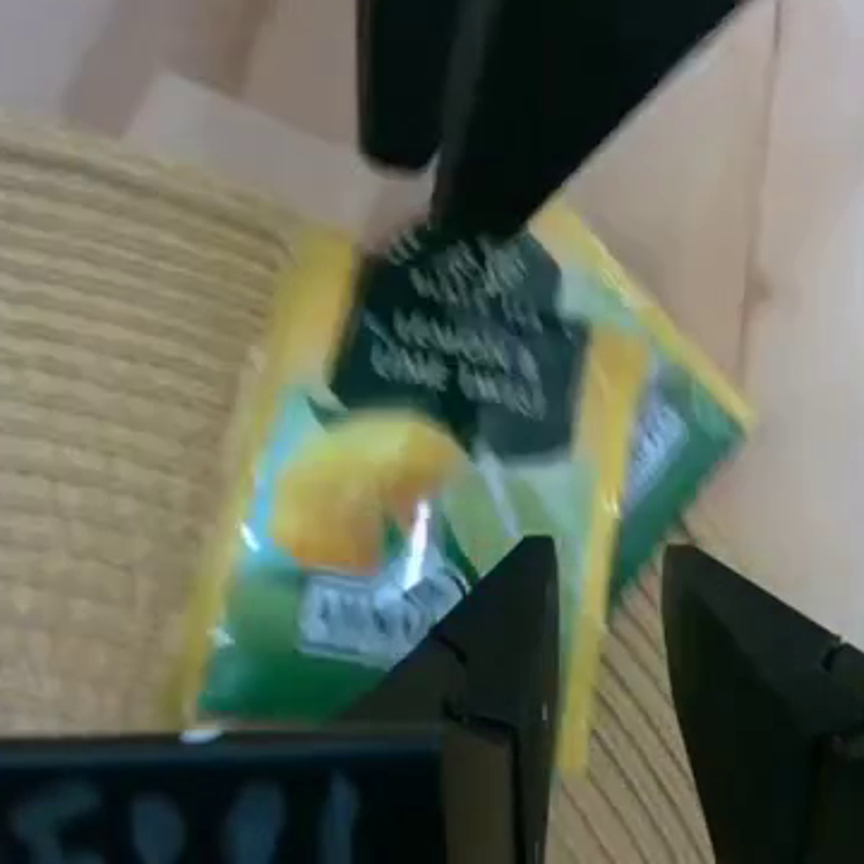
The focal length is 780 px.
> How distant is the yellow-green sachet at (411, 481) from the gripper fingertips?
3.6 cm
